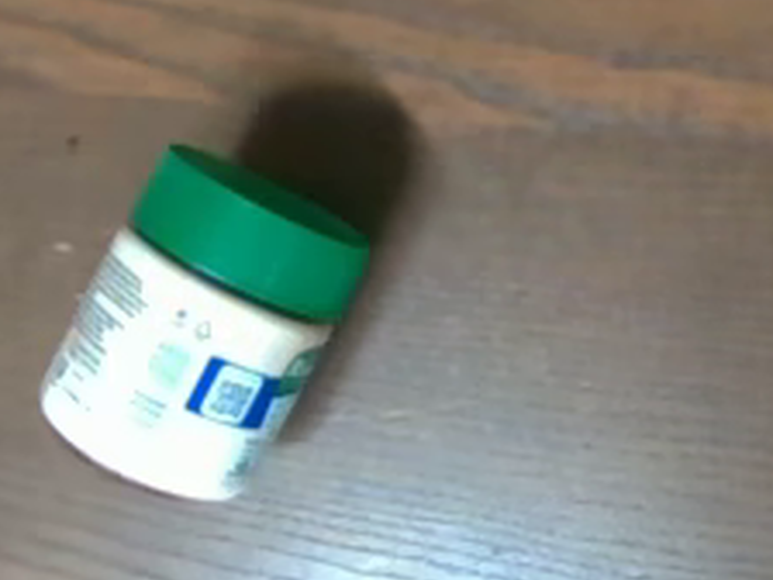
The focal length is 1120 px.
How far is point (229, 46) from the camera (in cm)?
36.4
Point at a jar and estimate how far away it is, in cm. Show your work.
Position in the image: (229, 271)
Edge pixels: (98, 275), (301, 386)
Span in pixels = sqrt((301 - 98)^2 + (386 - 275)^2) = 231 px
Physical span: about 6.2 cm
Distance = focal length * physical span / span in pixels = 1120 * 6.2 / 231 = 30.1 cm
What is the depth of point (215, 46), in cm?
36.5
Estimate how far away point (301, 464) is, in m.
0.352
